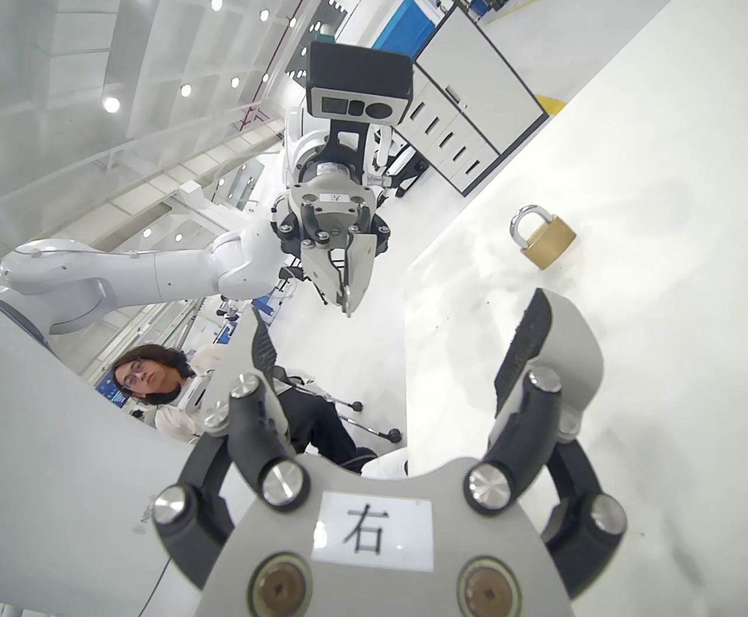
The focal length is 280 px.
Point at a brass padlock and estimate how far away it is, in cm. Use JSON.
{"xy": [543, 236], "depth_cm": 25.1}
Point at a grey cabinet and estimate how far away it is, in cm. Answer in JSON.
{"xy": [467, 117], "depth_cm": 187.2}
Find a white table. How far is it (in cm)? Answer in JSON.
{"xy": [643, 175], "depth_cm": 22.0}
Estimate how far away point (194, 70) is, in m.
3.880
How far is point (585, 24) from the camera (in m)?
2.018
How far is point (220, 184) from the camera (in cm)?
521.9
